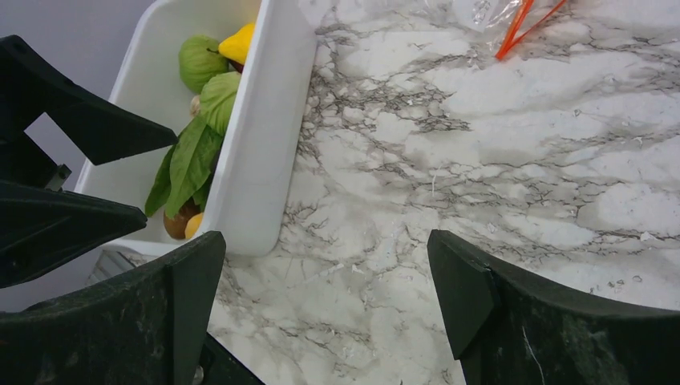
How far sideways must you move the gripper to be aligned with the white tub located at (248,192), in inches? Just about 4.0 inches left.
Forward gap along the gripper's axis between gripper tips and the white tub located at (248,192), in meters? 0.186 meters forward.
